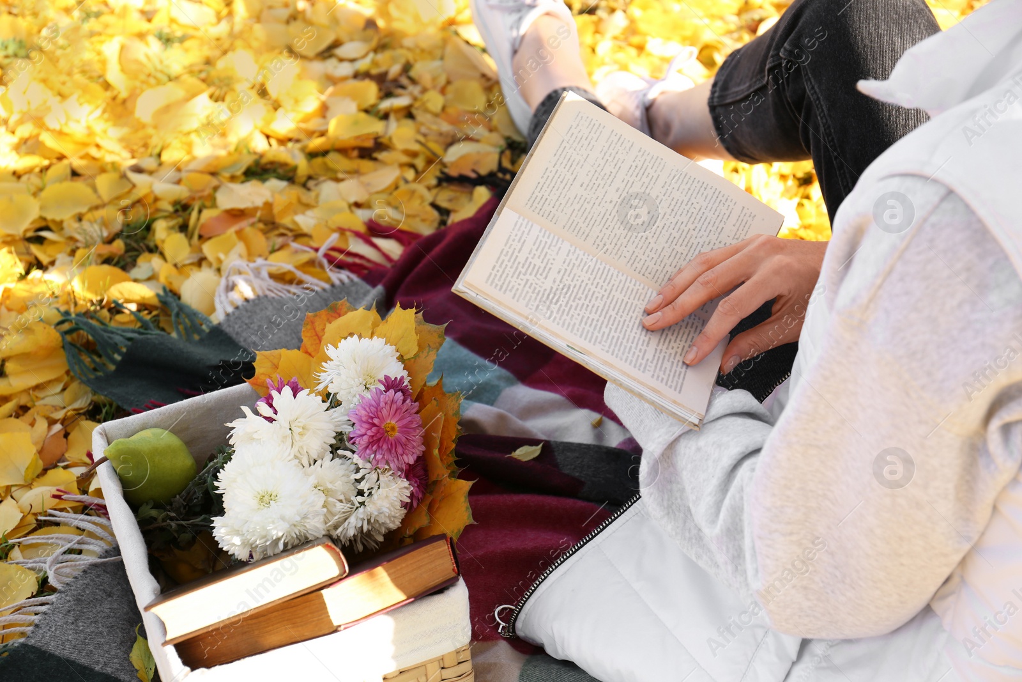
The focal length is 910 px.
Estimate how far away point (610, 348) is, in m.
0.671
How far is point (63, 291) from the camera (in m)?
1.032
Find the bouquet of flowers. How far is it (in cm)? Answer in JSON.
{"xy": [345, 440], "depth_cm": 68.5}
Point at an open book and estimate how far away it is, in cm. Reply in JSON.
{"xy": [609, 252], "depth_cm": 71.8}
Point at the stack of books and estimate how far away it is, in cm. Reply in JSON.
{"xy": [296, 597], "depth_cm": 60.3}
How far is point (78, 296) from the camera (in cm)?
103.2
